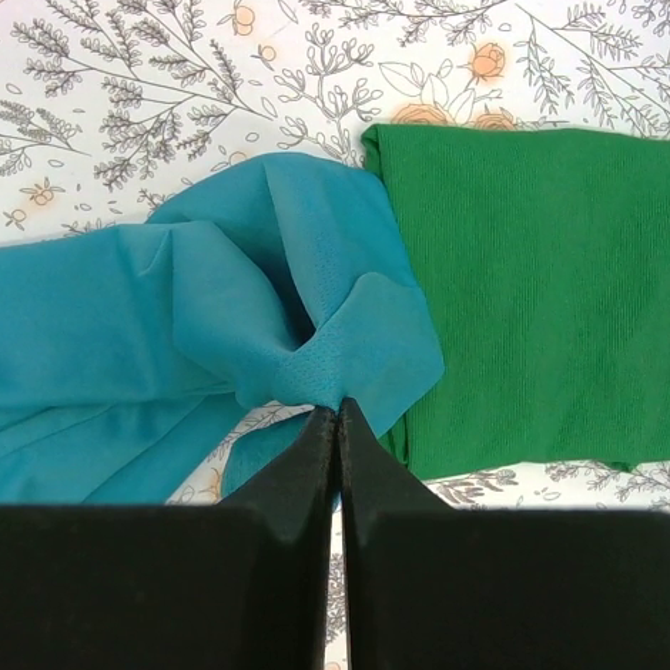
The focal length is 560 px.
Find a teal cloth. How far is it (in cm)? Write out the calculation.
Pixel: (64, 371)
Opposite edges: (81, 236), (169, 492)
Apparent size = sqrt((169 - 81)^2 + (492 - 236)^2) = 271 px
True size: about 13.2 cm
Distance = focal length * true size / apparent size = 560 * 13.2 / 271 = 27.3 cm
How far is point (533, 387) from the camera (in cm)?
30.7
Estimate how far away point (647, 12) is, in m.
0.309
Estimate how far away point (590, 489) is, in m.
0.344
